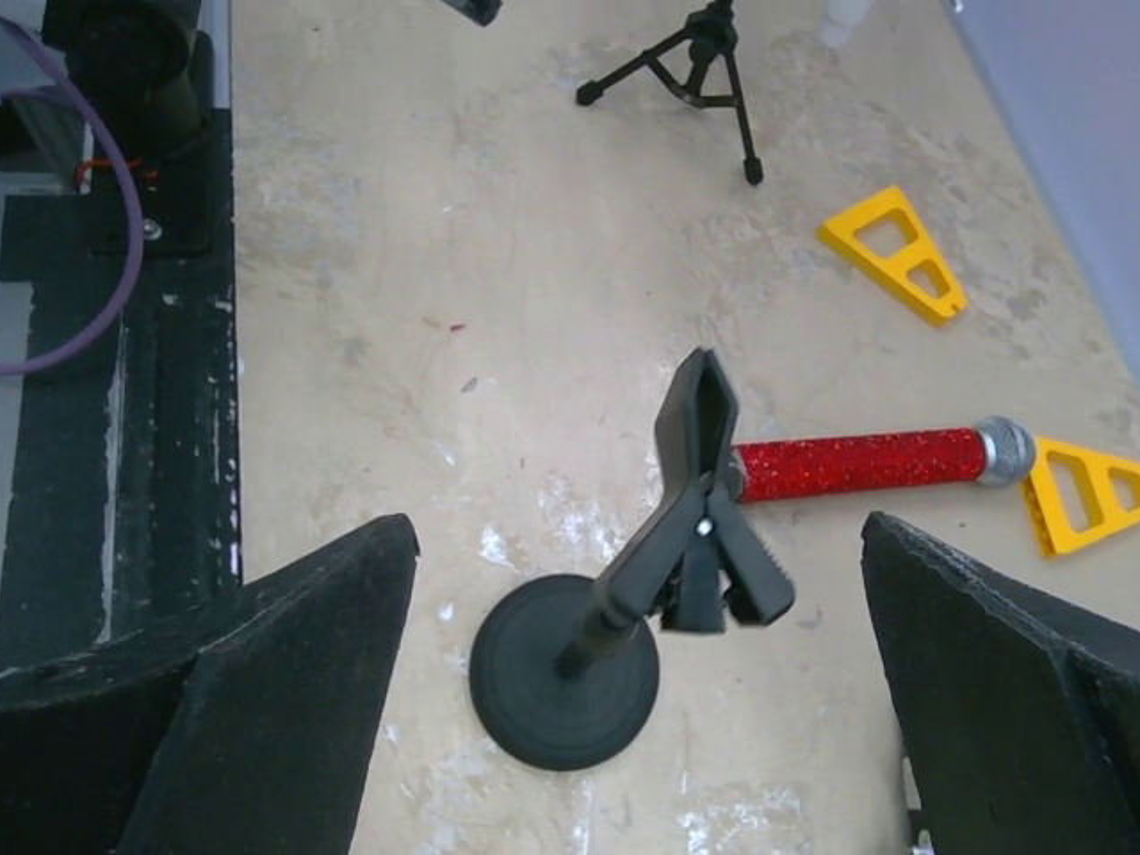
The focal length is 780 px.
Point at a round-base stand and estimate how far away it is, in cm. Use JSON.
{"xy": [563, 722], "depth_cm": 42.4}
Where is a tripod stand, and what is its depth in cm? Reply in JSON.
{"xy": [715, 45], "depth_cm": 58.7}
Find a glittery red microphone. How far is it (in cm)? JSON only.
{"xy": [987, 453], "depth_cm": 54.1}
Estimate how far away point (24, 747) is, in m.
0.055
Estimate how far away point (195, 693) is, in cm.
7.6
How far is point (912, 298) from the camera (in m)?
0.627
